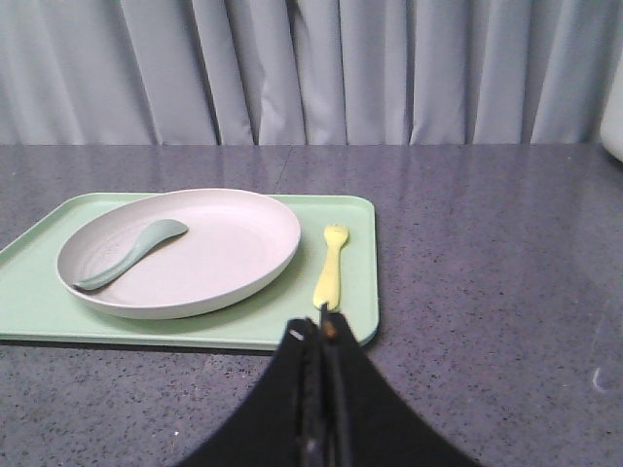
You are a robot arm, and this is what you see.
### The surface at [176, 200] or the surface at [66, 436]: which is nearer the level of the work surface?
surface at [66, 436]

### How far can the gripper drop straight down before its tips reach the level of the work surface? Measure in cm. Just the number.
16.8

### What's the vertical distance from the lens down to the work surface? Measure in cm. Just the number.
24.9

